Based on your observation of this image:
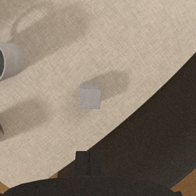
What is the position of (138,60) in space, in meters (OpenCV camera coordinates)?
(0.098, -0.089, 0.349)

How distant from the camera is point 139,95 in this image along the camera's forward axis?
37.4 centimetres

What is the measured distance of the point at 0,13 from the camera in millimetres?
276

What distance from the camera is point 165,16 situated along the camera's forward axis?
0.322 metres

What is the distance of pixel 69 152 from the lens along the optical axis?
40.1cm

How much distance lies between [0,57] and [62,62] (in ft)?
0.509

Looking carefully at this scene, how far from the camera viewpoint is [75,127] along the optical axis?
0.380 m

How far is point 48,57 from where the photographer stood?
0.324 m

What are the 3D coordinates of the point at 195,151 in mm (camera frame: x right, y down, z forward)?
(258, 139, 326)

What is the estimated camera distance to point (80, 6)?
0.980 feet

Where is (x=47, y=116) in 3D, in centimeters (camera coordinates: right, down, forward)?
(-12.5, 4.5, 36.4)

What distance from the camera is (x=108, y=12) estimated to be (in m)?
0.309

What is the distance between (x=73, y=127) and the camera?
0.380 m
